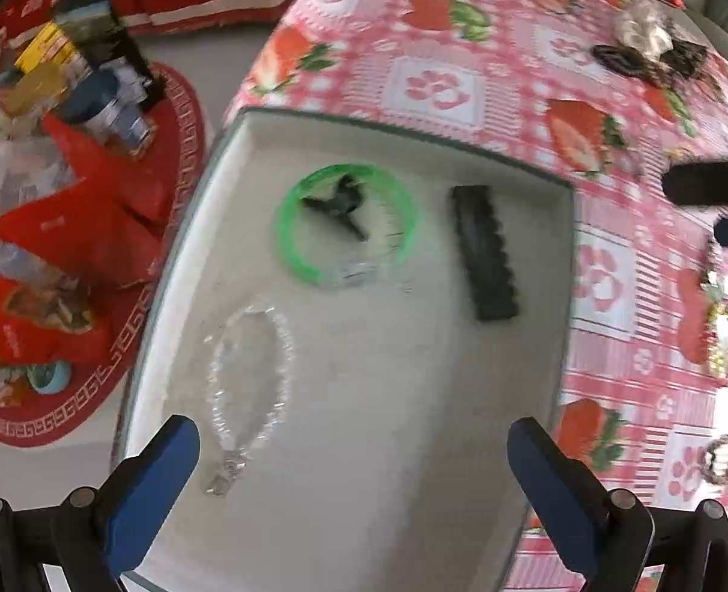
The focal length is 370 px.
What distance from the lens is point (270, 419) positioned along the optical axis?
0.18 metres

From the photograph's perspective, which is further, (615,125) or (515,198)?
(615,125)

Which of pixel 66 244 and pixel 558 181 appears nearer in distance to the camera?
pixel 558 181

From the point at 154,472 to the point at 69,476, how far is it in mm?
1037

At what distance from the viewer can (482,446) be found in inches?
7.19

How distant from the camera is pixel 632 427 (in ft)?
0.61

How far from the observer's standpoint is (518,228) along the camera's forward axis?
0.697 feet

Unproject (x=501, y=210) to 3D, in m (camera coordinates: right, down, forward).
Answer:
(0.085, -0.053, 0.215)

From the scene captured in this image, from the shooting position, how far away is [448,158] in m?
0.21

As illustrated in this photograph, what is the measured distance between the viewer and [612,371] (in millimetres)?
196

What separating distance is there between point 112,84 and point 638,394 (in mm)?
645

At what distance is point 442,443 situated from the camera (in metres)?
0.18

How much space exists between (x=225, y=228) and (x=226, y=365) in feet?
0.27

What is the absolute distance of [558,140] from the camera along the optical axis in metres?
0.24

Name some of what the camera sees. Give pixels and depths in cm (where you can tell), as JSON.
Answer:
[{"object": "clear beaded bracelet", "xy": [252, 377]}, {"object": "green bangle", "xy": [348, 226]}, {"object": "strawberry-print tablecloth", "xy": [468, 52], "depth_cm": 26.1}, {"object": "tray", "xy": [558, 286], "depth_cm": 19.1}, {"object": "black comb clip", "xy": [486, 262], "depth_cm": 20.3}]

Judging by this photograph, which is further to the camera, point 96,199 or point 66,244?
point 66,244

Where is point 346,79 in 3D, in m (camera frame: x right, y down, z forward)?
(-0.012, -0.168, 0.252)

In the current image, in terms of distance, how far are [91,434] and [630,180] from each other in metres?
0.69
